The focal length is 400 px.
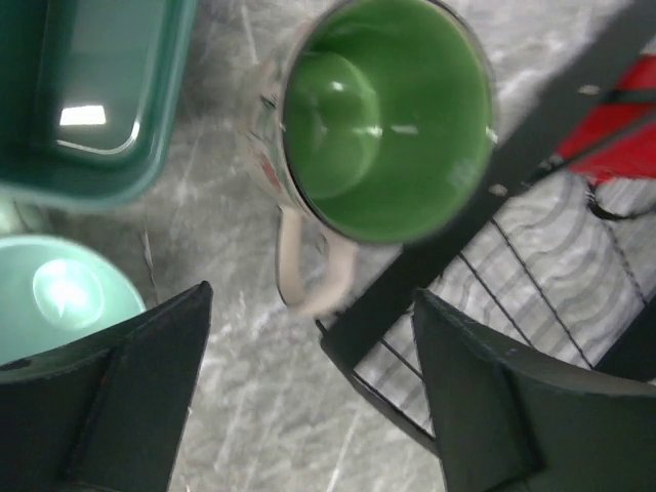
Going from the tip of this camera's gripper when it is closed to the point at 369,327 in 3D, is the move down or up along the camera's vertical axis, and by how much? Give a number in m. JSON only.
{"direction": "down", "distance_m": 0.030}

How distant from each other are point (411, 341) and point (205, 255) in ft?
0.613

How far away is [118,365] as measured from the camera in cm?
8.4

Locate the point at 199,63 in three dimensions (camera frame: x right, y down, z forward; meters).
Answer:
(-0.072, -0.105, 0.226)

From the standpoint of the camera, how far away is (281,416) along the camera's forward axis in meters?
0.311

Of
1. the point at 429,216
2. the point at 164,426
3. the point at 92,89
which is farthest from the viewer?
the point at 92,89

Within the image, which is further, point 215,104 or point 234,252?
point 234,252

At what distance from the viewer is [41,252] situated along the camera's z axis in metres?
0.213

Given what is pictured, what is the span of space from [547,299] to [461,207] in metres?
0.227

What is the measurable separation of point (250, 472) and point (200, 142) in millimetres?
252

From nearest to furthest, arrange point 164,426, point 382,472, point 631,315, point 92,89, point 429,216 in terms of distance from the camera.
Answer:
point 164,426 → point 429,216 → point 92,89 → point 382,472 → point 631,315

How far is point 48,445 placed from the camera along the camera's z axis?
0.211 feet

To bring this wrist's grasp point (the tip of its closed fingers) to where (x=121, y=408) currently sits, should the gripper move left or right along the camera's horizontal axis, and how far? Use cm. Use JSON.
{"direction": "left", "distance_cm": 3.8}

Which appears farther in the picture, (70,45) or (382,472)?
(382,472)

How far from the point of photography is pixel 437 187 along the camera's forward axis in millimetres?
192

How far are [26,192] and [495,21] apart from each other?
12.22 inches

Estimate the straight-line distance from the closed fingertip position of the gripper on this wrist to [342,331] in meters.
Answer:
0.115

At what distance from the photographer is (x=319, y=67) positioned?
0.238 meters

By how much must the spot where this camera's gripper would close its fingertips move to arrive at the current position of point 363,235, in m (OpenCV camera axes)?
(0.022, -0.023, 0.022)

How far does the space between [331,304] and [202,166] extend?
4.66 inches

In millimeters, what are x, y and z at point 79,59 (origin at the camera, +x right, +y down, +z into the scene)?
(-126, -96, 203)

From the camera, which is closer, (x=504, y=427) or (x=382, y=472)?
(x=504, y=427)

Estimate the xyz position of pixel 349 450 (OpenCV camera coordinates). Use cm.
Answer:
(1.9, 17.6, 34.7)

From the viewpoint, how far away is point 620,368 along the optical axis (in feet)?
1.296

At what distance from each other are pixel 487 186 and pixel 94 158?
0.237 metres

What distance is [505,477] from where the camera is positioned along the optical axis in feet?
0.242

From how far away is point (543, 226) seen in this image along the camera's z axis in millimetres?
335
